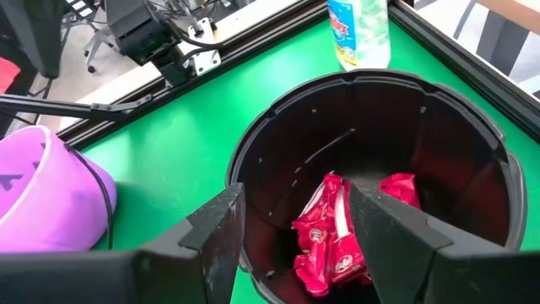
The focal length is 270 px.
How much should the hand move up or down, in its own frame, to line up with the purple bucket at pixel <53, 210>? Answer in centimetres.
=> 12.5 centimetres down.
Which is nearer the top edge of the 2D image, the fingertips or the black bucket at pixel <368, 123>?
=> The black bucket at pixel <368, 123>.
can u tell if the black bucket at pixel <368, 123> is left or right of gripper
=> Right.
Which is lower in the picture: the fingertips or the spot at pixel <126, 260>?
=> The spot at pixel <126, 260>.
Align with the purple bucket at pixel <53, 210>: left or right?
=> Left.
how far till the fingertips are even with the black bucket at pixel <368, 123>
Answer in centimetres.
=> 14.7 centimetres.
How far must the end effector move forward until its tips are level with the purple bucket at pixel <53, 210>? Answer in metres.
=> 0.180 metres.
